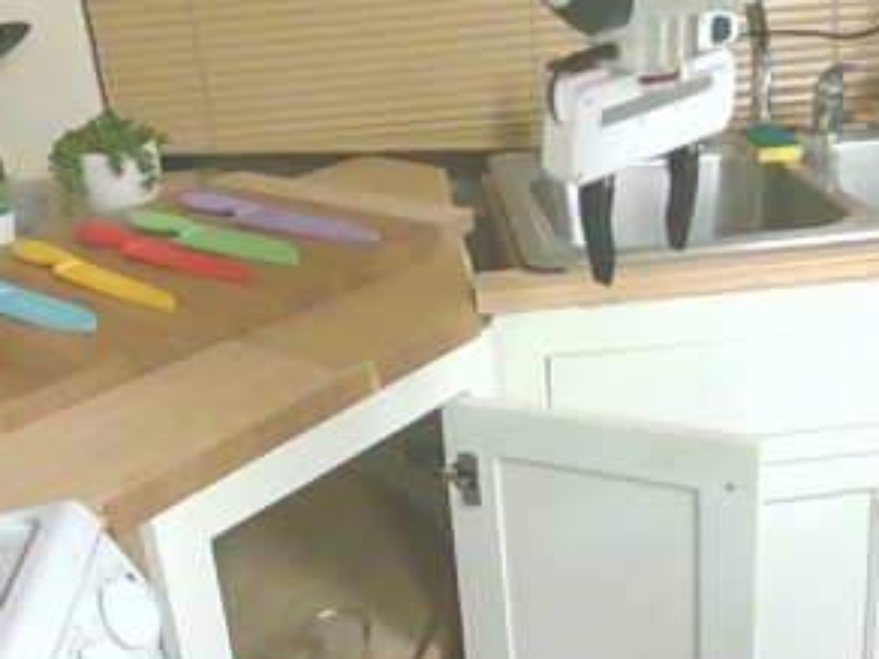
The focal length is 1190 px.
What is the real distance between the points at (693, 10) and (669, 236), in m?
0.268
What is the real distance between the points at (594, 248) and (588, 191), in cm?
5.4
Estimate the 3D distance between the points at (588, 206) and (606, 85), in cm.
10.3
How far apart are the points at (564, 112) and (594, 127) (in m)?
0.029
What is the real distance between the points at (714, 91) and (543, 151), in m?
0.173
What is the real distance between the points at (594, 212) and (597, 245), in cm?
3.1
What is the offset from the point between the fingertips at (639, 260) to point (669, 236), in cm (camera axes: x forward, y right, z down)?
2.1, 2.8, -2.2
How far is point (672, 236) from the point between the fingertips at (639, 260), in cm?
4.2
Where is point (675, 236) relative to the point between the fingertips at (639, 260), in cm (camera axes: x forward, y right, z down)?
1.6, 3.3, -2.1
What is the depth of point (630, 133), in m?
0.924
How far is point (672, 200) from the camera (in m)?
1.013
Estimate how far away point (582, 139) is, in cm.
88.9
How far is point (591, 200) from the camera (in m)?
0.941
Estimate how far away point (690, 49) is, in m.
0.905
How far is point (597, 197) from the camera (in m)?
0.934
